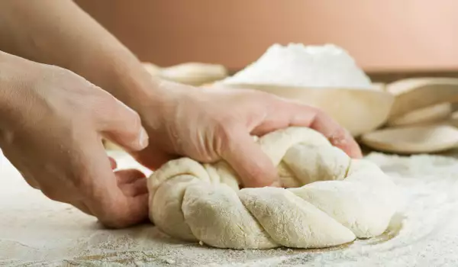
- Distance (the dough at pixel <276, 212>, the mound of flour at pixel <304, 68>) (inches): 15.0
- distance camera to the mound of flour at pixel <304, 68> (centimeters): 96.9
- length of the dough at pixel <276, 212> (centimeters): 20.6
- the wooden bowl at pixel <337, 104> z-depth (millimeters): 957
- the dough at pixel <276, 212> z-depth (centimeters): 62.1
